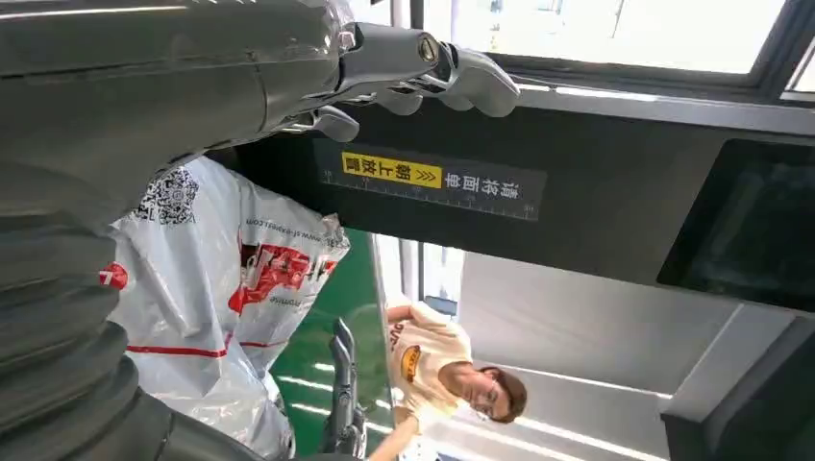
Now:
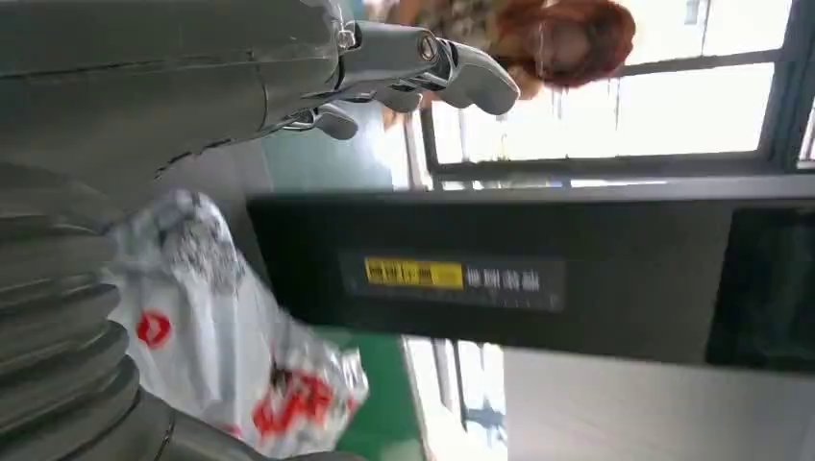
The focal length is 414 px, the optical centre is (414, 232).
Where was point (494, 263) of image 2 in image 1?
[474, 168]
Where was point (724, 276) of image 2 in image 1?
[695, 204]
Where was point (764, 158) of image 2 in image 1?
[753, 83]
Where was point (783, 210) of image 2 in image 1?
[771, 146]
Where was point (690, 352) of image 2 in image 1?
[645, 273]
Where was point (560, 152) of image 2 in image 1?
[552, 51]
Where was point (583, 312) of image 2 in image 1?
[555, 225]
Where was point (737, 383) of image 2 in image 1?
[667, 293]
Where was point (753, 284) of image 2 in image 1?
[719, 215]
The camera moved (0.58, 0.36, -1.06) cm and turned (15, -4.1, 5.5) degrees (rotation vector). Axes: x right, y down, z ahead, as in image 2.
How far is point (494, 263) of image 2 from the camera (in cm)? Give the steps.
In image 1: (474, 168)
Lens distortion: small
Without the rotation = (474, 168) rotated by (-15, 4.1, -5.5) degrees = (503, 270)
Disparity in x = 503 − 494 = 9 px, too small to triangulate
Estimated depth ≈ 33.5 cm
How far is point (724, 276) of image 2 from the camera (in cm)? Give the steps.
In image 1: (695, 204)
Lens distortion: small
Without the rotation = (695, 204) rotated by (-15, 4.1, -5.5) degrees = (744, 284)
Disparity in x = 744 − 724 = 20 px
Pixels from centre = 744 − 414 = 330 px
Depth = (focal length × move right − pixels from centre × move ahead) ÷ disparity = (414 × 0.58 − 330 × (-1.06)) ÷ 20 = (240.12 − (-349.8)) ÷ 20 = 589.92 ÷ 20 = 29.5 cm
